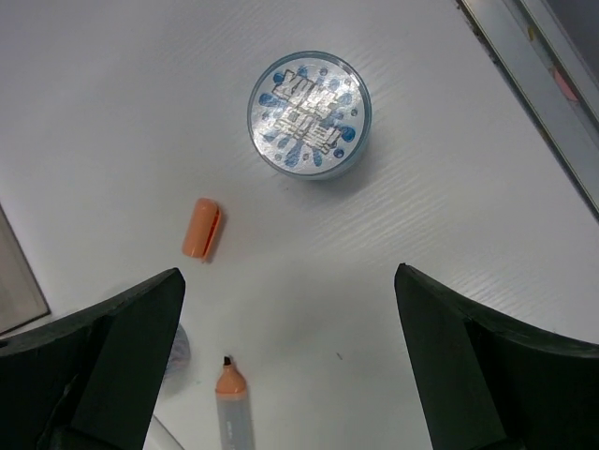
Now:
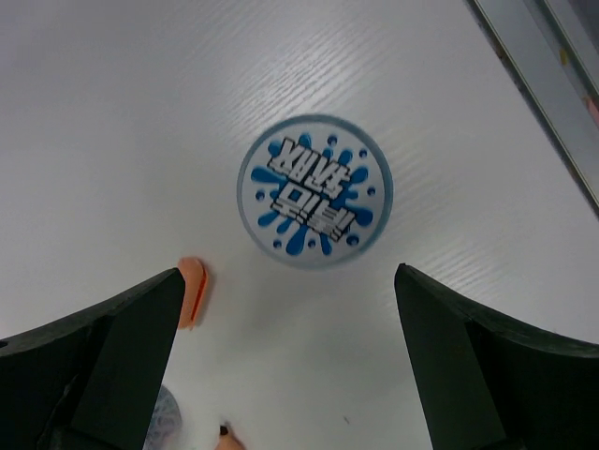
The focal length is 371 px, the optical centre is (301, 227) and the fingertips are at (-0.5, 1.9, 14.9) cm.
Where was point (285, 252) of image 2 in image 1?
[284, 164]
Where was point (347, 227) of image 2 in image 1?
[334, 142]
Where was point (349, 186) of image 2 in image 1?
[336, 108]
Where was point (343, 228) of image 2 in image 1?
[331, 143]
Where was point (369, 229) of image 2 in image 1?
[352, 143]
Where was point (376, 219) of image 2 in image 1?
[358, 136]
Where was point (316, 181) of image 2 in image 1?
[310, 105]
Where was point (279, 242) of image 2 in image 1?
[279, 156]
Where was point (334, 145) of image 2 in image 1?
[325, 75]
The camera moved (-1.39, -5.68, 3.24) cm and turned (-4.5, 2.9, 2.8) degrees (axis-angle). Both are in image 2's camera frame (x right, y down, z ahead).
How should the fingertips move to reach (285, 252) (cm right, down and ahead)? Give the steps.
Match in image 1: (284, 164)
Lens distortion: small
Without the rotation = (284, 164) rotated by (4.5, -2.9, -2.8) degrees = (261, 135)
Parallax in y = 135 - 252 = -117 px
Pixels from centre = 135 - 227 = -92 px
Depth = (focal length * move down - pixels from centre * move ahead) / parallax = (371 * (-5.68) - (-92) * 3.24) / (-117) = (-2107.28 - (-298.08)) / (-117) = -1809.2 / (-117) = 15.5 cm
Right of the camera = (x - centre x) * depth / focal length = (285 - 301) * 15.5 / 371 = -0.7 cm
Down from the camera = (y - centre y) * depth / focal length = (252 - 227) * 15.5 / 371 = 1.0 cm
From the fingertips = (right, down, depth) - fingertips = (-0.7, 1.0, 15.5) - (-0.5, 1.9, 14.9) = (-0.2, -0.9, 0.6) cm
Would closing now pinch that exact spot? maybe
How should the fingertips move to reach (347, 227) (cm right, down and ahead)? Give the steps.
Match in image 1: (334, 142)
Lens distortion: small
Without the rotation = (334, 142) rotated by (4.5, -2.9, -2.8) degrees = (311, 110)
Parallax in y = 110 - 227 = -117 px
Pixels from centre = 110 - 227 = -117 px
Depth = (focal length * move down - pixels from centre * move ahead) / parallax = (371 * (-5.68) - (-117) * 3.24) / (-117) = (-2107.28 - (-379.08)) / (-117) = -1728.2 / (-117) = 14.8 cm
Right of the camera = (x - centre x) * depth / focal length = (347 - 301) * 14.8 / 371 = 1.8 cm
Down from the camera = (y - centre y) * depth / focal length = (227 - 227) * 14.8 / 371 = 0.0 cm
From the fingertips = (right, down, depth) - fingertips = (1.8, 0.0, 14.8) - (-0.5, 1.9, 14.9) = (2.3, -1.9, -0.1) cm
Would closing now pinch that exact spot? maybe
